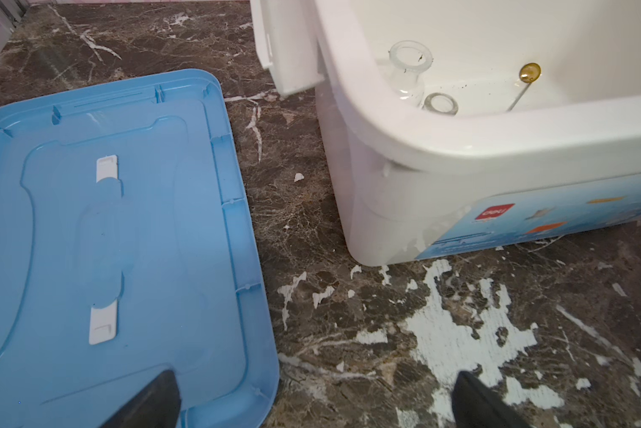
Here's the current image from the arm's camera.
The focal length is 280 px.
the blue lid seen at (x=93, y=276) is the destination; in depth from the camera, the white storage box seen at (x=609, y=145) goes farther
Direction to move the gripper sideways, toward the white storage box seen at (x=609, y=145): right.
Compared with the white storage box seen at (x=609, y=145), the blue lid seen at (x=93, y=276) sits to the left in the photo.
